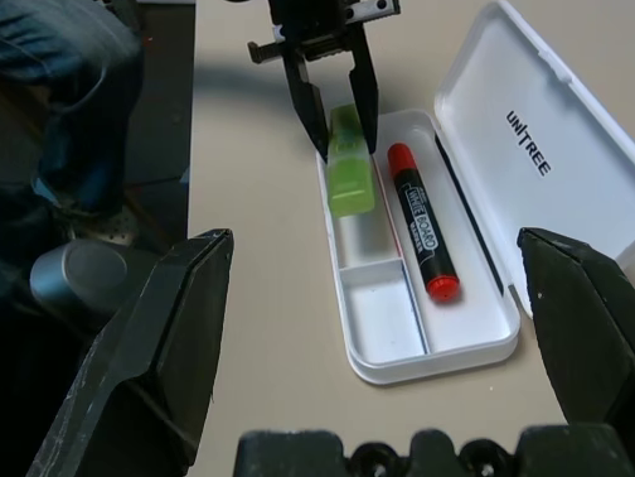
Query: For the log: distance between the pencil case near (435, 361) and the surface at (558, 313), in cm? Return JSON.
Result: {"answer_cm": 14.1}
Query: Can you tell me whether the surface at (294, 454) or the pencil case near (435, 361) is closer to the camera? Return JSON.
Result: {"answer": "surface at (294, 454)"}
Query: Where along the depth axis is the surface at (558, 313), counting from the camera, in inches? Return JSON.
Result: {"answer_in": 4.0}
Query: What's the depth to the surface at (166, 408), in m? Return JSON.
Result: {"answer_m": 0.082}
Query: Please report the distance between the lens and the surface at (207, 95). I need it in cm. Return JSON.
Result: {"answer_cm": 43.6}
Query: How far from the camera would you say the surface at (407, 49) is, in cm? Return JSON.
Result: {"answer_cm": 44.2}
